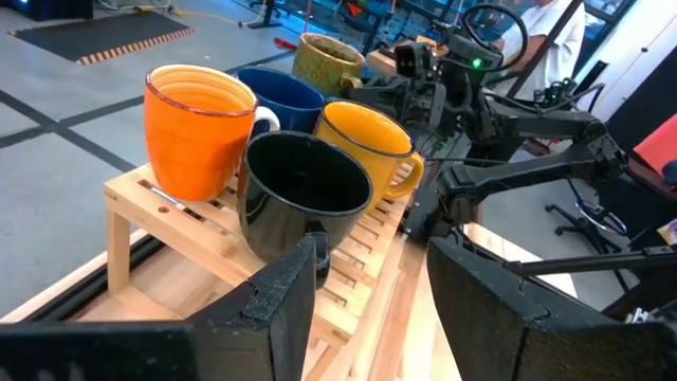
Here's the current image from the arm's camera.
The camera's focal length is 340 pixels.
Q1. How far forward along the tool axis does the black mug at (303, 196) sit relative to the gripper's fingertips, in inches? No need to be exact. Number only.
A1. 8

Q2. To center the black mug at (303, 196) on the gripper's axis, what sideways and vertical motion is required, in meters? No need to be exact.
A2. 0.05 to the left and 0.06 down

